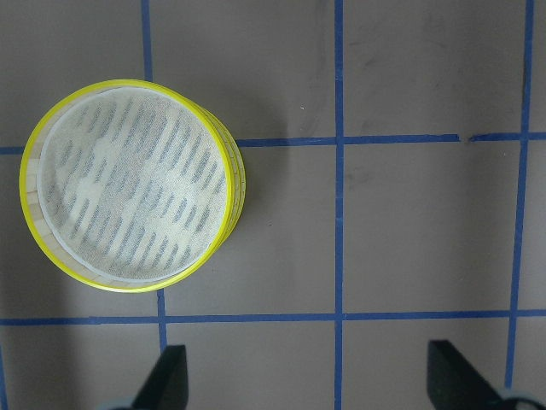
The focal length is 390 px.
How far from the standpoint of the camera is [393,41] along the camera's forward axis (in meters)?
0.489

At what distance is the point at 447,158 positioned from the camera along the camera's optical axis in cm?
50.7

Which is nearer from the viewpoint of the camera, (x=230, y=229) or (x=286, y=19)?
(x=230, y=229)

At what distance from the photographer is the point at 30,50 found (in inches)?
19.59

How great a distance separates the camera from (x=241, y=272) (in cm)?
53.3

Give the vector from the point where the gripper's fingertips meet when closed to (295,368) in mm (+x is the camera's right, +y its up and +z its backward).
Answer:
(14, -172, -391)

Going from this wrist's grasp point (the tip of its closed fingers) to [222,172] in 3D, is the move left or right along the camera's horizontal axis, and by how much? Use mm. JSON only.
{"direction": "left", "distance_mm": 71}

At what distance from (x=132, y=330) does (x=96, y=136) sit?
27.8 centimetres

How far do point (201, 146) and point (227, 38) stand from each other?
0.529ft

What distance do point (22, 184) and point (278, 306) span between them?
1.103ft

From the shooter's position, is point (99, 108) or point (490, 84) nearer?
point (99, 108)

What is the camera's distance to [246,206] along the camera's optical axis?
0.521 metres

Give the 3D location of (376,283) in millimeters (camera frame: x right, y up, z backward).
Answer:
(133, -109, -532)

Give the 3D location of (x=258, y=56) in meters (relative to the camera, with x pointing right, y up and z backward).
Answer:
(-0.025, 0.182, -0.494)

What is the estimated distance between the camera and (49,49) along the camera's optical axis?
497mm

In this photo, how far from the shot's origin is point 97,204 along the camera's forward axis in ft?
1.428

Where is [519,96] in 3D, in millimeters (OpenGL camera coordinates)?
(304, 134, -495)

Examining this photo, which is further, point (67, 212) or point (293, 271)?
point (293, 271)

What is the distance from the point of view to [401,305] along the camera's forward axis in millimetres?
536

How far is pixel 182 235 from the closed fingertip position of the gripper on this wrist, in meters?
0.303

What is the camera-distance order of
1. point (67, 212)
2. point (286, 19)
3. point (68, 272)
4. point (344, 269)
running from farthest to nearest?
1. point (344, 269)
2. point (286, 19)
3. point (67, 212)
4. point (68, 272)

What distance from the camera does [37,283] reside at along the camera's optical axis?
1.772 feet

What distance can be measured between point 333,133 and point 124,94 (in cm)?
25.1

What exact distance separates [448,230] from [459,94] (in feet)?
0.573

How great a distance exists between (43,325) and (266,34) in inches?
19.60

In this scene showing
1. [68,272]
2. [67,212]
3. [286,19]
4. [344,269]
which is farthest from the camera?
[344,269]

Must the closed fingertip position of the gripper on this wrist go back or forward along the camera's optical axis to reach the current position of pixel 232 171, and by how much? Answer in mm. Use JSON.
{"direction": "forward", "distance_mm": 235}
